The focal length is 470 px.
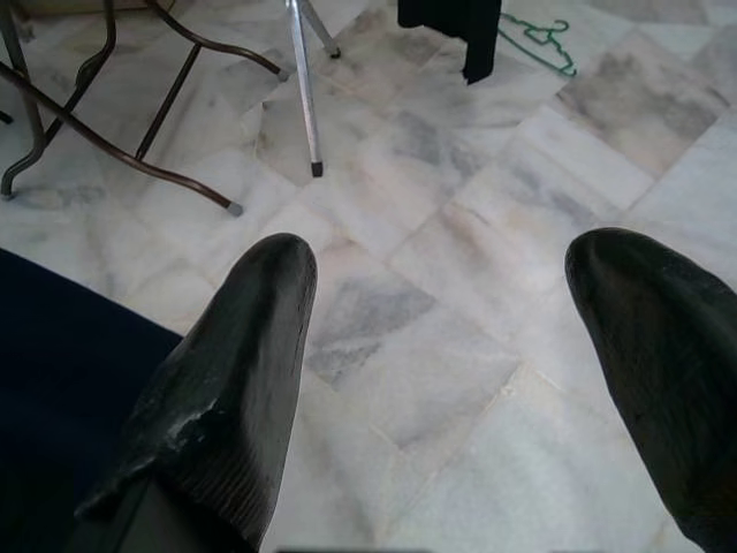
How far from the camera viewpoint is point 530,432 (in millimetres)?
698

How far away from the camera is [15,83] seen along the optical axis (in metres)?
0.747

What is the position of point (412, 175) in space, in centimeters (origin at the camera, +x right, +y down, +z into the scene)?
(8.5, -19.5, 95.8)

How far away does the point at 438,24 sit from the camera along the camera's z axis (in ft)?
3.076

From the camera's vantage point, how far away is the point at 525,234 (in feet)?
2.832

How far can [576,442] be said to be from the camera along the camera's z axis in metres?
0.684

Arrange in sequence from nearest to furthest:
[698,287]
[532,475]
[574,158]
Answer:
[698,287]
[532,475]
[574,158]

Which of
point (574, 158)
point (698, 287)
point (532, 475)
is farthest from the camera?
point (574, 158)

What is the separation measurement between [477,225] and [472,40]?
13.86 inches

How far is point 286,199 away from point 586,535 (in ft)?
2.517

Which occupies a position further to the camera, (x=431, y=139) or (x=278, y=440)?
(x=431, y=139)

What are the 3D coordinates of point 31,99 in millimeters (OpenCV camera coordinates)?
(-613, -307, 827)

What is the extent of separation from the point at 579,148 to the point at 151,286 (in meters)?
0.896

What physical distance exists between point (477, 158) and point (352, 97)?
34.9 cm

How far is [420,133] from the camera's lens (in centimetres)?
101.8

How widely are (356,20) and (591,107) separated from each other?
0.674 meters

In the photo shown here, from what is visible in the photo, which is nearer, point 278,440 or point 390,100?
point 278,440

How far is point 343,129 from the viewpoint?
1.051m

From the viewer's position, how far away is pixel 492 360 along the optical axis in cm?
75.3

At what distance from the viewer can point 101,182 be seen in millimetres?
1042

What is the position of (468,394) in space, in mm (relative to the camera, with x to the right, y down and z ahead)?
(152, 196, 729)

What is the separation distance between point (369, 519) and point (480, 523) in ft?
0.516
